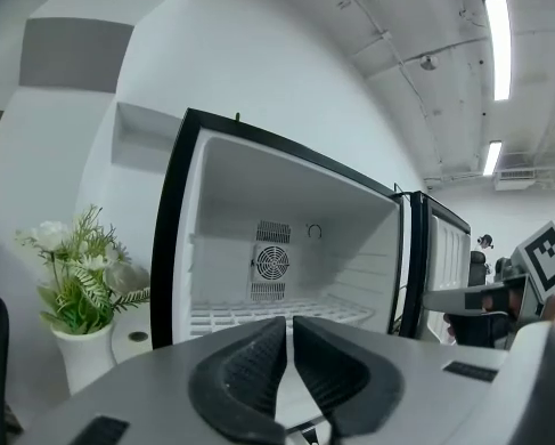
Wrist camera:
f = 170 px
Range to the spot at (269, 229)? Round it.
Looks like 40 centimeters.
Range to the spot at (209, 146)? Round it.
Looks like 18 centimeters.
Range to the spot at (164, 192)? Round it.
Looks like 14 centimeters.
